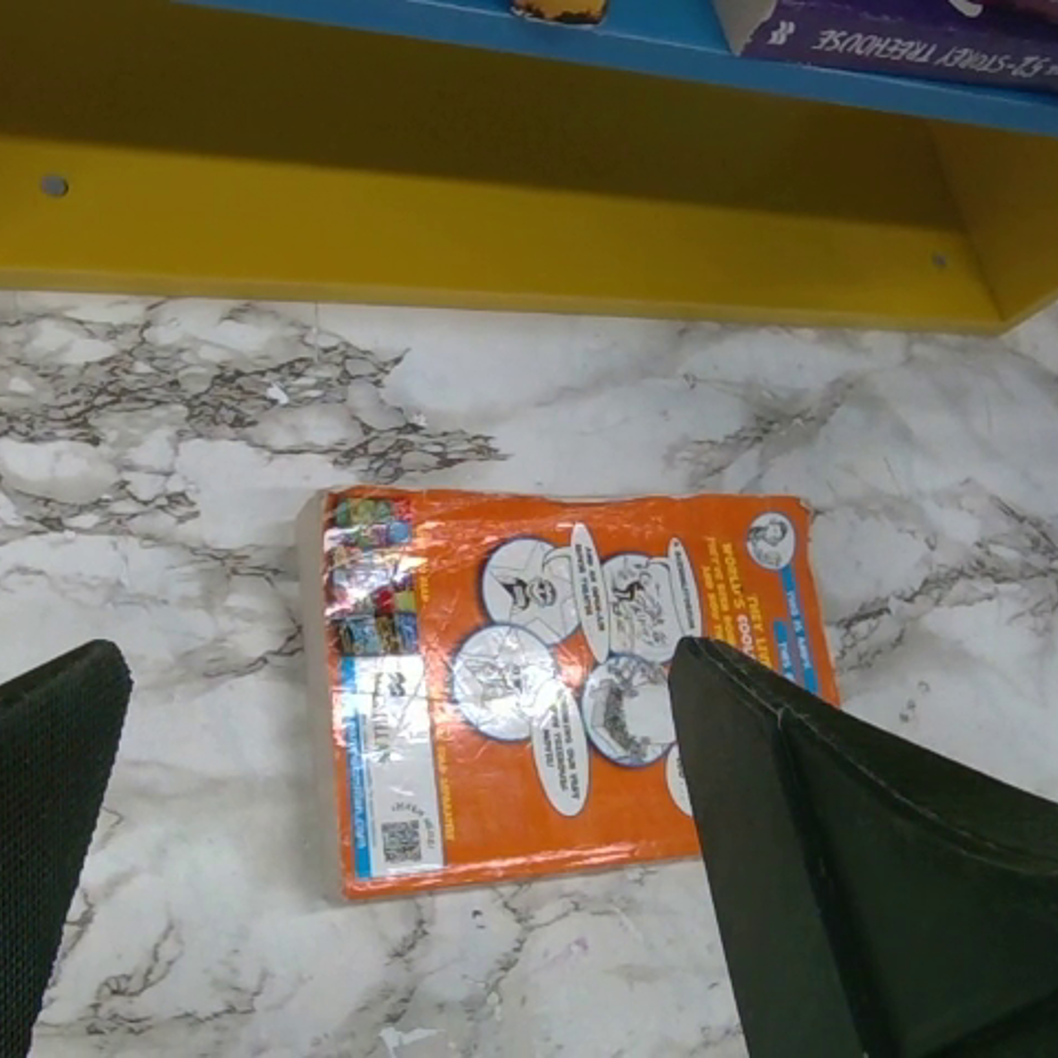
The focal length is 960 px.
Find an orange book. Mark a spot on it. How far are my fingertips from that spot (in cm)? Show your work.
Where the fingertips would meet: at (396, 660), depth ~ 14.9 cm
Orange book: at (501, 607), depth ~ 32.6 cm
Ahead = object depth - fingertip depth = 32.6 - 14.9 = 17.7 cm
Right of the fingertips ~ 2.7 cm
Down from the fingertips ~ 0.4 cm
Total distance = sqrt(ahead**2 + right**2 + down**2) = sqrt(17.7**2 + 2.7**2 + 0.4**2) = 17.9 cm
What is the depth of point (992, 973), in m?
0.065
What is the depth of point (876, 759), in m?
0.094
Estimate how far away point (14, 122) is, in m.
0.346
